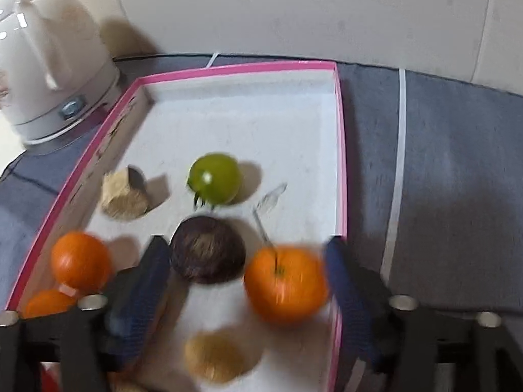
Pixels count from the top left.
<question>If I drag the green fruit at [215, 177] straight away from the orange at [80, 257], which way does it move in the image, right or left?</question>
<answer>right</answer>
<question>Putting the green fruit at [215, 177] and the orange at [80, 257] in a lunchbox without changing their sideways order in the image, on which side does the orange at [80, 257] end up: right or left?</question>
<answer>left</answer>
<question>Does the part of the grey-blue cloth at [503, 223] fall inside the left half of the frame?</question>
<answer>no</answer>
